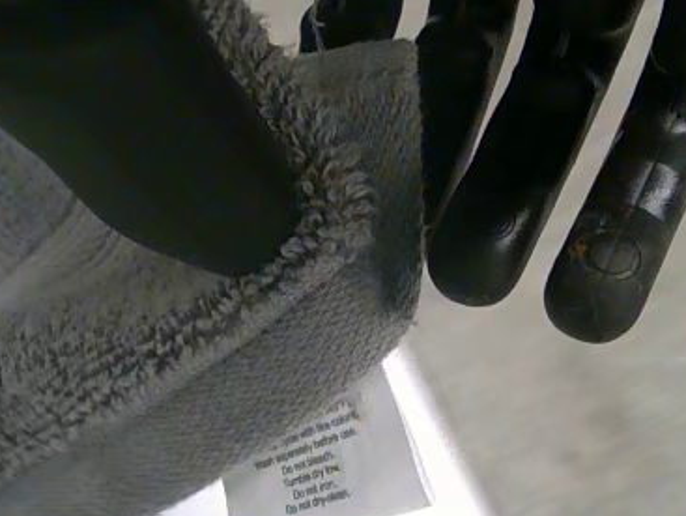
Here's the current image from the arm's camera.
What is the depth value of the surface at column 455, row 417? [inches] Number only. 29
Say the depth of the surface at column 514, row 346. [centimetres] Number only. 70
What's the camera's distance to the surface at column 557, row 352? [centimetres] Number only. 68
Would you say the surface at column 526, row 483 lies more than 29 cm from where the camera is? Yes
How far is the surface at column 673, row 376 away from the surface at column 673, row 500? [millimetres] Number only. 112
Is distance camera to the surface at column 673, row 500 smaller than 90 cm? Yes
